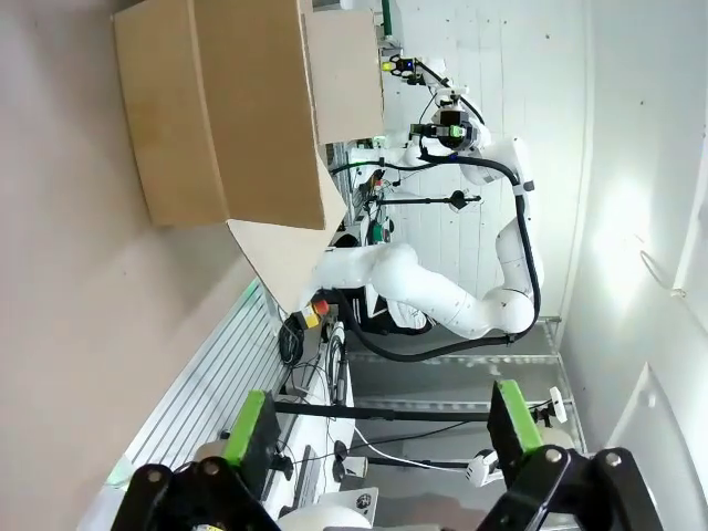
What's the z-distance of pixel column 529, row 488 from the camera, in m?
Looks like 0.078 metres.

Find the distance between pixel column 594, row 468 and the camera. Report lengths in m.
It's 0.083 metres away.

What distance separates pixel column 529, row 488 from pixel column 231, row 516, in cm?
It comes to 7.2 centimetres.

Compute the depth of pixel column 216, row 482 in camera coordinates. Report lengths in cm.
9.0 centimetres.

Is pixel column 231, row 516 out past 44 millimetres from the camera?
yes

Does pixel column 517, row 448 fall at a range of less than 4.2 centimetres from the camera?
no

